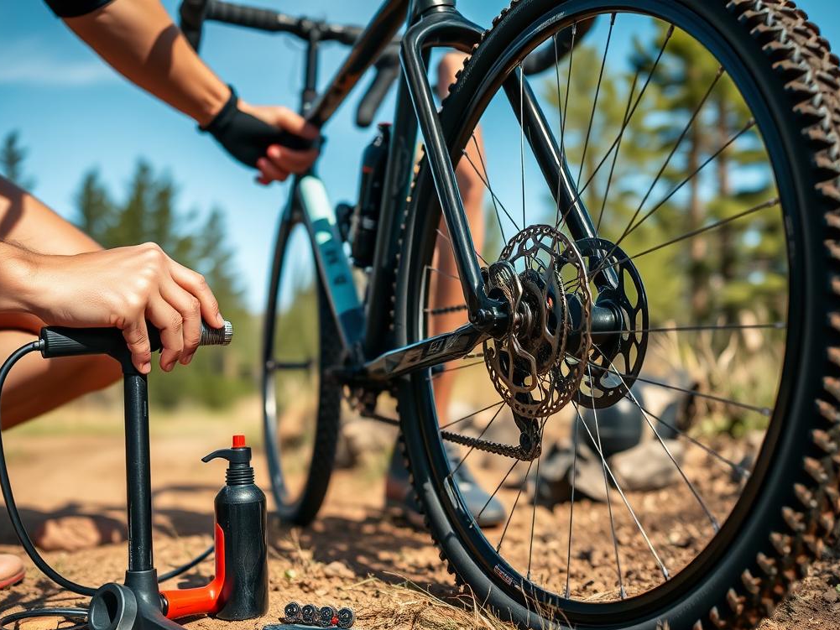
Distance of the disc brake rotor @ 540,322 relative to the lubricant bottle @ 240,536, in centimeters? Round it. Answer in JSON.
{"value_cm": 34}

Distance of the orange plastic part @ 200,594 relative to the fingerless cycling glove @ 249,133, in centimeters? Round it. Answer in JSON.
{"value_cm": 69}

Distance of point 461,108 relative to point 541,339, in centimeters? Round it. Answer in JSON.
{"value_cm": 28}

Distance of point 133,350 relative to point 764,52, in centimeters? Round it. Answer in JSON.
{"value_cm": 55}

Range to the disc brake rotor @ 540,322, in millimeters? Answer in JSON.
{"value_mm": 823}

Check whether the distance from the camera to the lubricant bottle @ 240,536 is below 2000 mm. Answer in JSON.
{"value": true}

